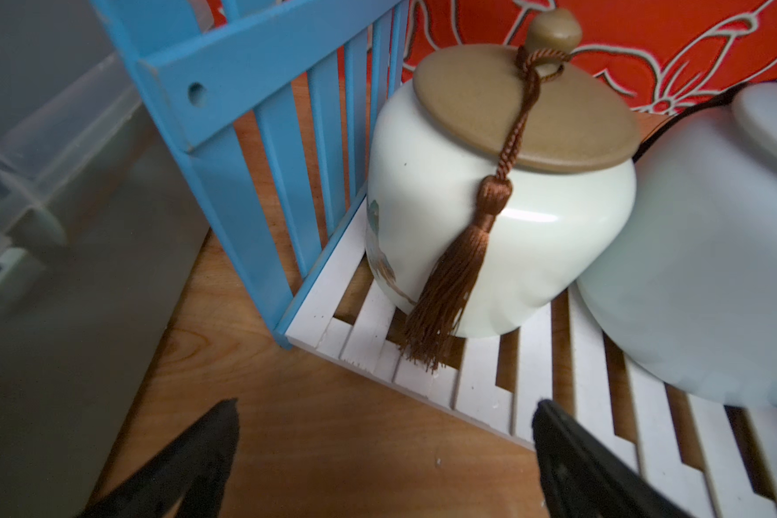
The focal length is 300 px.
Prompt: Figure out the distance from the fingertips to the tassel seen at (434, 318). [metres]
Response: Roughly 0.048 metres.

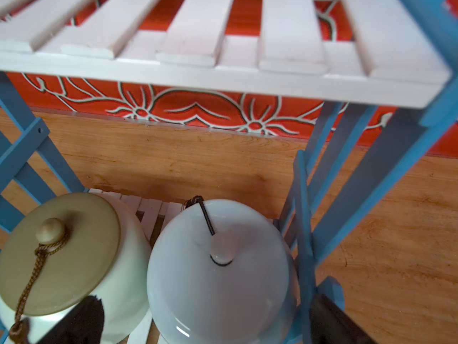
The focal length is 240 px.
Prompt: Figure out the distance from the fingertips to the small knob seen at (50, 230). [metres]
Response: Roughly 0.150 metres.

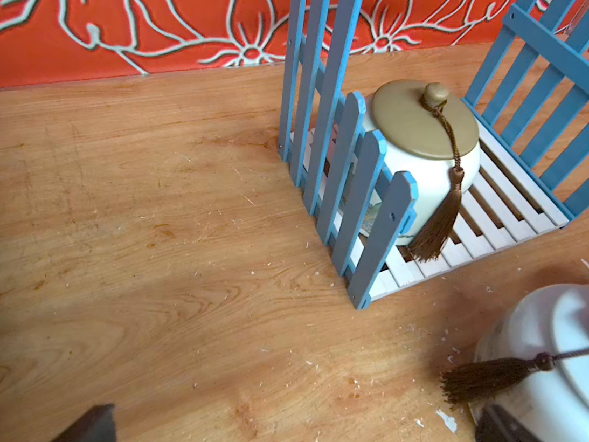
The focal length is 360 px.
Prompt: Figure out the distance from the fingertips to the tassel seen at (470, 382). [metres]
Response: Roughly 0.228 metres.

